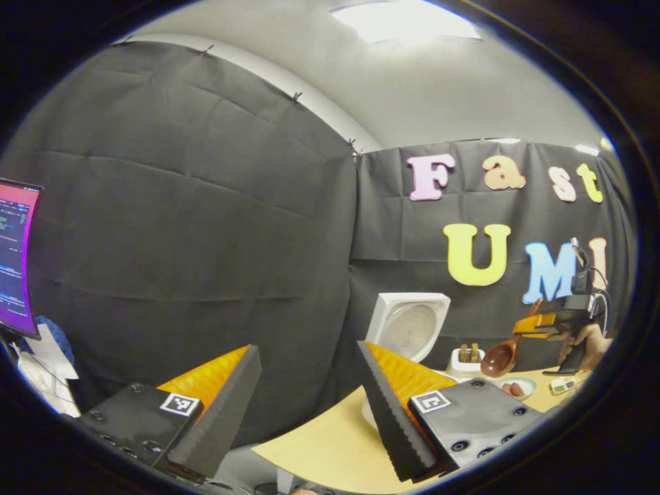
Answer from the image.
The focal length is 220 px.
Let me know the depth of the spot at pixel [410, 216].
118.5 cm

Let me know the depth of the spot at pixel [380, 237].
126.3 cm

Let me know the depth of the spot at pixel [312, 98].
216.8 cm

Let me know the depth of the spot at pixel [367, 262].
126.7 cm

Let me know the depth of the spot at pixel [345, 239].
130.5 cm

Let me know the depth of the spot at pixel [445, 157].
112.3 cm

